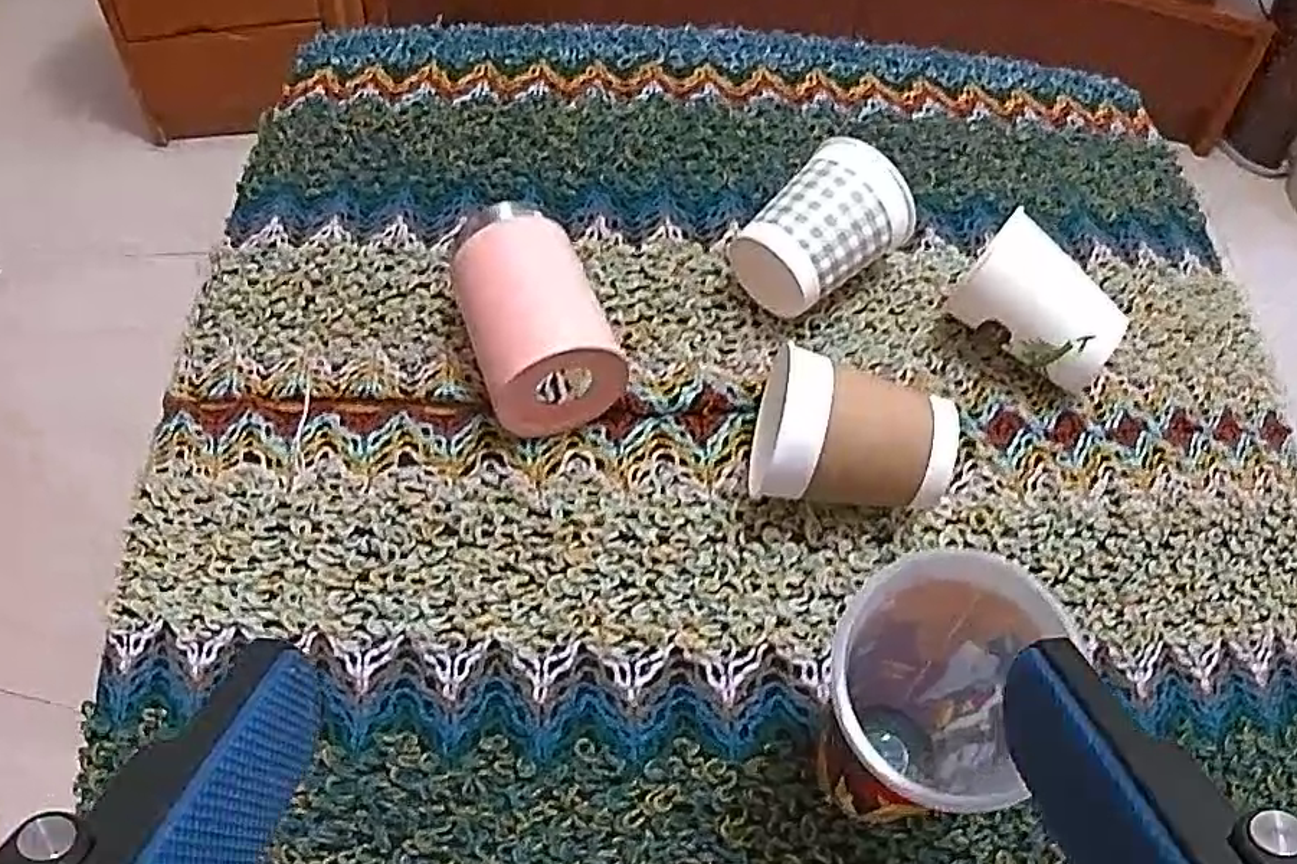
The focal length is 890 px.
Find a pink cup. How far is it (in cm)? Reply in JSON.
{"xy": [539, 342], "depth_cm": 38.4}
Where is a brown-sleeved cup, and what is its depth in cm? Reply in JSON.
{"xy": [852, 431], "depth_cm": 37.0}
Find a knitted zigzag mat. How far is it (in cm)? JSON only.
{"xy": [507, 594], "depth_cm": 38.7}
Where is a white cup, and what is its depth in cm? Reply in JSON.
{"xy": [1035, 301], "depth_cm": 42.1}
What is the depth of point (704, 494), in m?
0.419
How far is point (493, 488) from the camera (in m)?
0.413
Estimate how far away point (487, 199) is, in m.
0.518
